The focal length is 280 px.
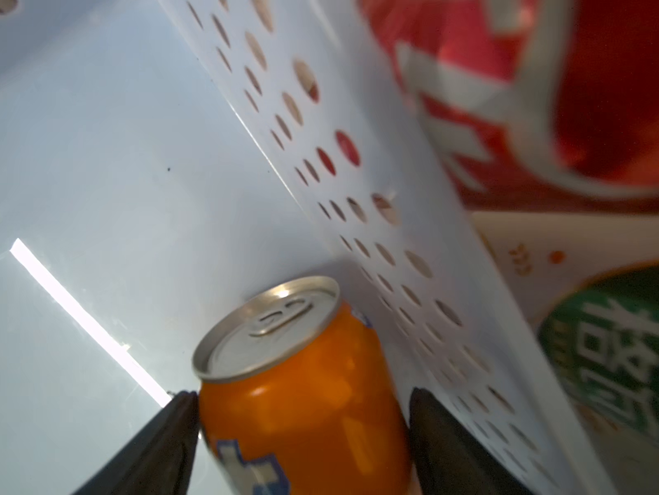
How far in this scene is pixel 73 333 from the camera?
10.6cm

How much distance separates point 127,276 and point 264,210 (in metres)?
0.063

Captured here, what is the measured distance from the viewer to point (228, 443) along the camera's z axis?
71 millimetres

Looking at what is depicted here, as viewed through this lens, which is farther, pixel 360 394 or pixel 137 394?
pixel 137 394

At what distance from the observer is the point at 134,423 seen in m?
0.117

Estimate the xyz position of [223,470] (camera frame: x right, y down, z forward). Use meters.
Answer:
(-0.030, 0.057, 0.074)

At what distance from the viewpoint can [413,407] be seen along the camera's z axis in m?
0.095

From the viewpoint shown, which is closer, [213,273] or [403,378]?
[213,273]

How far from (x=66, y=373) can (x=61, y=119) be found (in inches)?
3.79

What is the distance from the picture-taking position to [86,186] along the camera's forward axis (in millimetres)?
102

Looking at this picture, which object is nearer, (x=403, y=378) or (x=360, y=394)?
(x=360, y=394)

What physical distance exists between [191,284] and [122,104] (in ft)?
0.236

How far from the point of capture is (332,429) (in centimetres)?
7.1

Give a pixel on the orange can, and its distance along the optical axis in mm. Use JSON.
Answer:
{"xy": [295, 368], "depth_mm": 72}

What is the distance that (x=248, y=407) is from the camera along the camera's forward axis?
7.0 centimetres

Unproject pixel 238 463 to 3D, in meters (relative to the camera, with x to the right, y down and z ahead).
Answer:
(-0.024, 0.052, 0.070)

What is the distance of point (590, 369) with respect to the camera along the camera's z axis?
88 mm

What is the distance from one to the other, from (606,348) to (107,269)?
0.170 m
